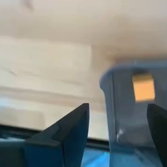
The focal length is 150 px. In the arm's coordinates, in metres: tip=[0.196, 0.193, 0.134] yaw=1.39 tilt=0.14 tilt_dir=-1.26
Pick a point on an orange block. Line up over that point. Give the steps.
Orange block: at (144, 88)
Spot straight below the gripper: (123, 56)
Error right in the image ≈ 0.034 m
Error up in the image ≈ -0.040 m
Image right, in the arm's axes = (cos(yaw), sin(yaw)) = (cos(1.39), sin(1.39)) = (0.180, 0.984)
Image up, in the arm's axes = (-sin(yaw), cos(yaw)) = (-0.984, 0.180)
Move = error right × image right + error up × image up = 0.034 × (0.180, 0.984) + (-0.040) × (-0.984, 0.180) = (0.045, 0.026) m
Goal = tip + move = (0.196, 0.193) + (0.045, 0.026) = (0.241, 0.219) m
Length of the move = √(0.045² + 0.026²) = 0.052 m
Lined up before the move (within 0.02 m)? 0.052 ≥ 0.02, so no
